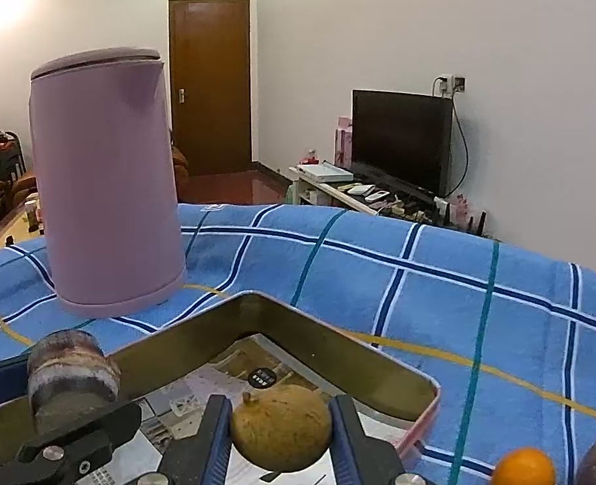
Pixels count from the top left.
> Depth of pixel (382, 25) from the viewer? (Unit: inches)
79.6 inches
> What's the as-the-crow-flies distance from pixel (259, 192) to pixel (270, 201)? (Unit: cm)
32.4 centimetres
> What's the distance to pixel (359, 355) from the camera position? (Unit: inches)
8.7 inches
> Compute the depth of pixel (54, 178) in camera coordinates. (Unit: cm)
28.5 centimetres
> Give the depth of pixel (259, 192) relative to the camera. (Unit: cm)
361.3 centimetres
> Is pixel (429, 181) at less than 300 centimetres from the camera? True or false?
True
